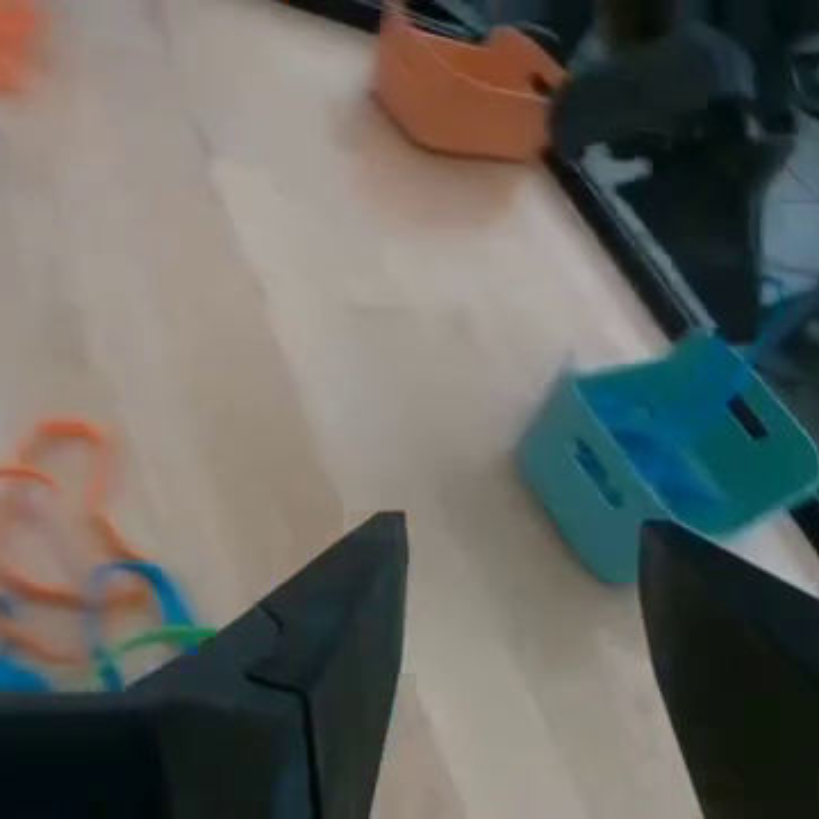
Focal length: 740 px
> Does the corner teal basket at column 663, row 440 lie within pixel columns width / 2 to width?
yes
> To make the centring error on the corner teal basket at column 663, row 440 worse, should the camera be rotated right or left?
left
